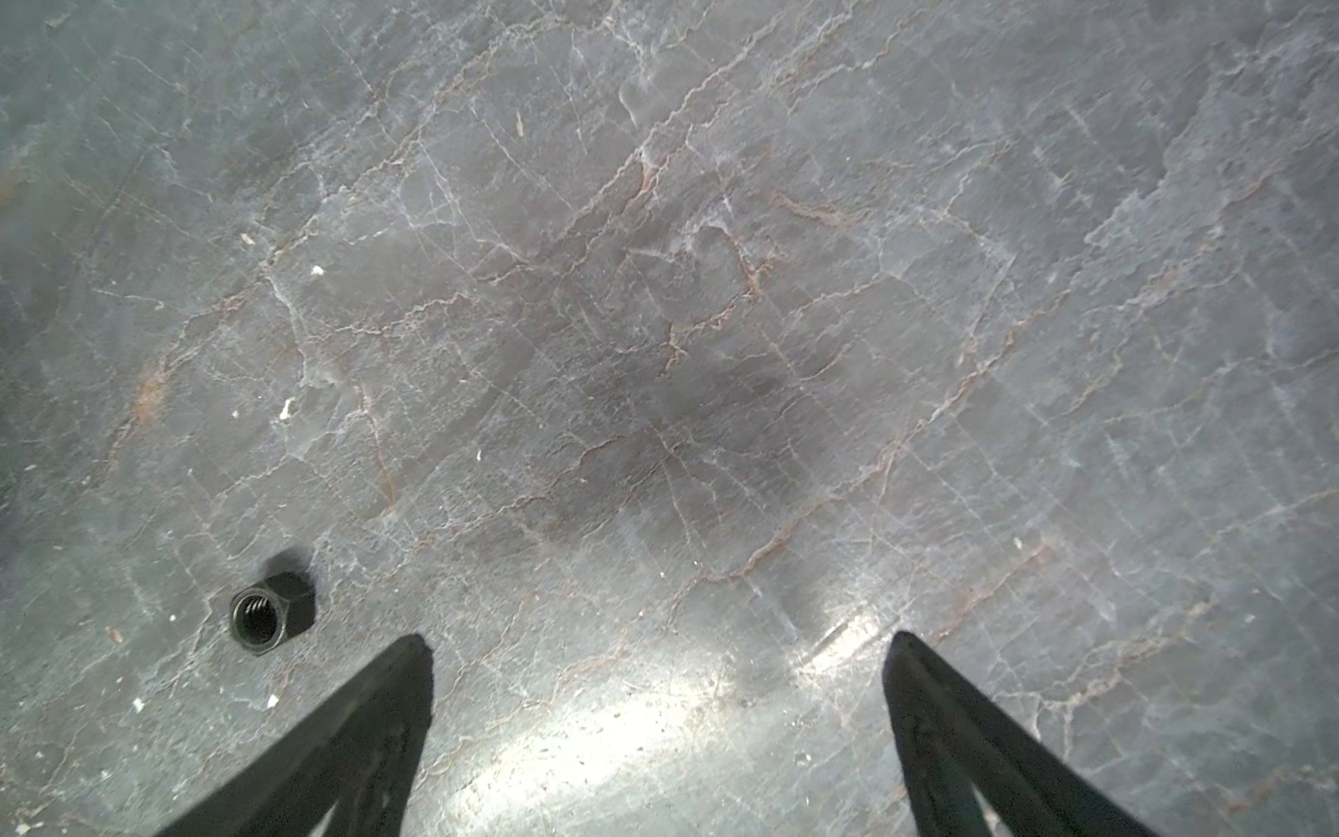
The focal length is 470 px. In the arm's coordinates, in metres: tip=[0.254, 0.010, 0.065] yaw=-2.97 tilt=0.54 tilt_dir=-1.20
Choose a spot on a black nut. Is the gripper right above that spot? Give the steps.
Black nut: at (272, 612)
Going straight down, the gripper lands at: (673, 580)
Offset right in the picture ≈ -0.137 m
Offset up in the picture ≈ -0.013 m
Picture right, in the arm's axes = (cos(yaw), sin(yaw)) = (cos(-2.97), sin(-2.97)) = (-0.985, -0.171)
Picture up, in the arm's axes = (-sin(yaw), cos(yaw)) = (0.171, -0.985)
Move = offset right · picture right + offset up · picture up = -0.137 · (-0.985, -0.171) + (-0.013) · (0.171, -0.985) = (0.133, 0.036) m
Target = tip + move = (0.254, 0.010) + (0.133, 0.036) = (0.387, 0.046) m
Distance to move = √(0.133² + 0.036²) = 0.138 m
Lined up (within 0.02 m)? 0.138 ≥ 0.02, so no
